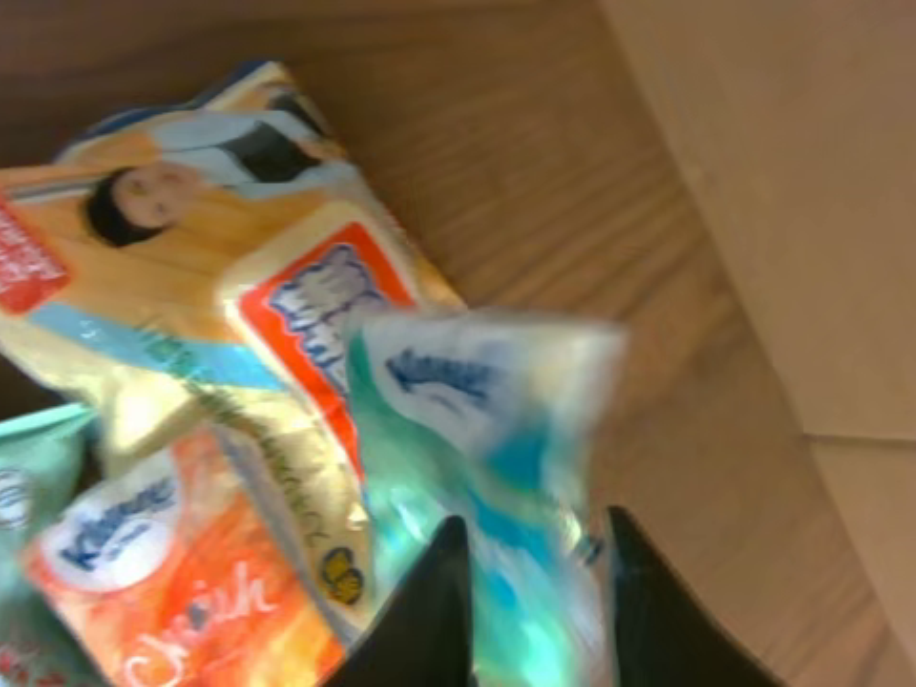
(1) Does the green packet lie on the left-hand or right-hand side of the gripper? Format: JSON
Solution: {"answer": "left"}
(2) How far does the hand have to reach forward to get level with the green packet? Give it in millimeters. Format: JSON
Solution: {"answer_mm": 48}
